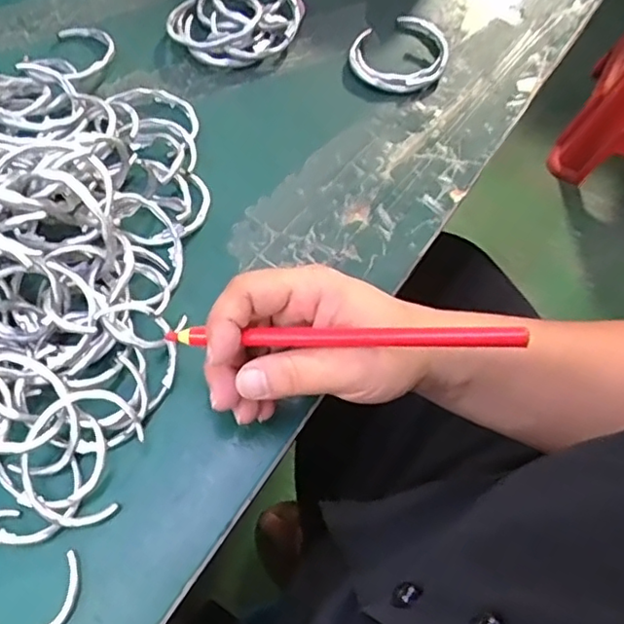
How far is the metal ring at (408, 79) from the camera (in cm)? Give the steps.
Edge pixels: (347, 54), (449, 54)
Actual size ≈ 7.3 cm
Apparent size = 449 - 347 = 102 px
Focal length ≈ 610 px
Depth = focal length × actual size / apparent size = 610 × 7.3 / 102 = 43.7 cm
